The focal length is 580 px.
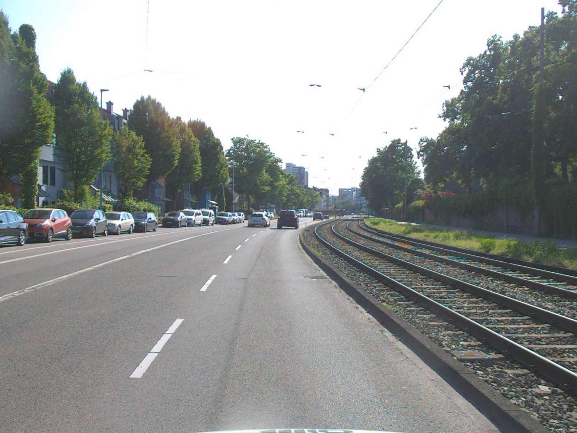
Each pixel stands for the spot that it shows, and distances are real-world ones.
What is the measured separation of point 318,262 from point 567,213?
18.1 m

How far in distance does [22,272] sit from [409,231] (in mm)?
27115

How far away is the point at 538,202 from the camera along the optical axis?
109 feet

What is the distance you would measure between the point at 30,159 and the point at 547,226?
29.4m

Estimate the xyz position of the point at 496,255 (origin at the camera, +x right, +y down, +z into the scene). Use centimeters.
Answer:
(726, 129, 2051)

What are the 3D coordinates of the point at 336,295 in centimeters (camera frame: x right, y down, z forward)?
(90, 142, 1107)

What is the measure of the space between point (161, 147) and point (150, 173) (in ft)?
10.1

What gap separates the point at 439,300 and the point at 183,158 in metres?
62.1

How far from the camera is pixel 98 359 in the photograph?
598 centimetres

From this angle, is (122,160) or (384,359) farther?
(122,160)

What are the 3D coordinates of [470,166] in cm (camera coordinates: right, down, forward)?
(1834, -479, 5924)

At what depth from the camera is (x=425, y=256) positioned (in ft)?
68.2

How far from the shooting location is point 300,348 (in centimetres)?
662

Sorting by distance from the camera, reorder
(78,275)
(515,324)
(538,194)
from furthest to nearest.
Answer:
(538,194), (78,275), (515,324)

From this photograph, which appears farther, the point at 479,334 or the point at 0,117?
the point at 0,117

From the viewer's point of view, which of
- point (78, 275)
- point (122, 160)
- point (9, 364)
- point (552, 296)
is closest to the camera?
point (9, 364)

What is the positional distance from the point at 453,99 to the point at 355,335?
58.4 m

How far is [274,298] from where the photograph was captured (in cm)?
1042

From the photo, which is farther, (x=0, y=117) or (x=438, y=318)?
(x=0, y=117)

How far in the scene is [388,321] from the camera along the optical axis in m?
8.47

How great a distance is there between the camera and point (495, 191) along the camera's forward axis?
41.9 m

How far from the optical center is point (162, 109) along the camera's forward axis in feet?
203

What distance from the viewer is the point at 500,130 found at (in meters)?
50.4
